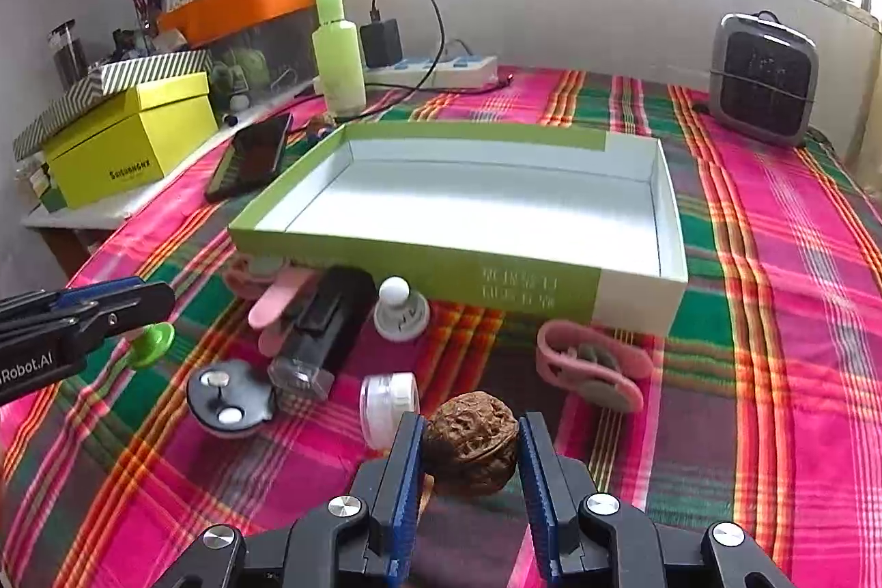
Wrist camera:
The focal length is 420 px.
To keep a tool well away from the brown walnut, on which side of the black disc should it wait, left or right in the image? left
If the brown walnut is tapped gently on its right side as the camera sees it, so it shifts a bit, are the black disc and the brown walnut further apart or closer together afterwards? closer together
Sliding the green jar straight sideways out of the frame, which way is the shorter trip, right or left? left
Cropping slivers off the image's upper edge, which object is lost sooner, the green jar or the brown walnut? the green jar
